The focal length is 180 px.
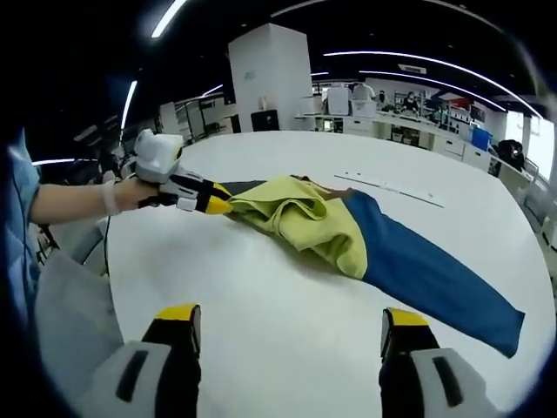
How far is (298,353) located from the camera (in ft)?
0.487

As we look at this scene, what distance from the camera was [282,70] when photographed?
2.059 m

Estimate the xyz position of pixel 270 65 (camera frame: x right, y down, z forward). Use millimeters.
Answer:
(-273, -2356, 1982)

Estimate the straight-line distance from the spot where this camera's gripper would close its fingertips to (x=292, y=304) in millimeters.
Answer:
79

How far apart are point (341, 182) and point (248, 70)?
3.055 m

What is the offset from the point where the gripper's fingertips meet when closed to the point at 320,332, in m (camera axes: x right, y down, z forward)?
(0.022, 0.058, 0.037)

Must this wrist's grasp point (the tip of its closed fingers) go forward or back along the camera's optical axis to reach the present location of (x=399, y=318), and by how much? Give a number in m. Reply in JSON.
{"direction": "back", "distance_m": 0.049}

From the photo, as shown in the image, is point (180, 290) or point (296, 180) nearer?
point (180, 290)

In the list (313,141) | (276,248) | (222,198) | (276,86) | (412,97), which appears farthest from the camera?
(412,97)

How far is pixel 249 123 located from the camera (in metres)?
2.750

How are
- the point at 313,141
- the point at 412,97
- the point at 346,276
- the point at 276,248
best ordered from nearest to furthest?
1. the point at 346,276
2. the point at 276,248
3. the point at 313,141
4. the point at 412,97

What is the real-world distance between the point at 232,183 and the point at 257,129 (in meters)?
2.415

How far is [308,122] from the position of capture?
273.3 cm

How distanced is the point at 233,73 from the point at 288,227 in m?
3.471

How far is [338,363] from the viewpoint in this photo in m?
0.134

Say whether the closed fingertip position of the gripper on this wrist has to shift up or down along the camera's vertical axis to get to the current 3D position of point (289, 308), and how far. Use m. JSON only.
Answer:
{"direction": "down", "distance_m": 0.041}

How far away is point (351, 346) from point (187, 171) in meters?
0.360

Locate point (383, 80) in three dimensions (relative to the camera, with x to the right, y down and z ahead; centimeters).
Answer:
(321.4, -484.0, 417.6)

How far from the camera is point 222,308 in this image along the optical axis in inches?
7.76

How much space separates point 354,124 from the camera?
6.262ft

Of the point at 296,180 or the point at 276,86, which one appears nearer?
the point at 296,180

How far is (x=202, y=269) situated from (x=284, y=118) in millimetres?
2739

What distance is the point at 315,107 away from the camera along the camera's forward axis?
7.093 ft

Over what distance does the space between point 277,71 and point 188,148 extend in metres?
1.834

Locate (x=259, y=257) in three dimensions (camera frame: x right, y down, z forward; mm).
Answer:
(-42, 50, 262)

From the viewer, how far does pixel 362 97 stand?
324.9cm

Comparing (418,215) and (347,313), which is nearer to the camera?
(347,313)
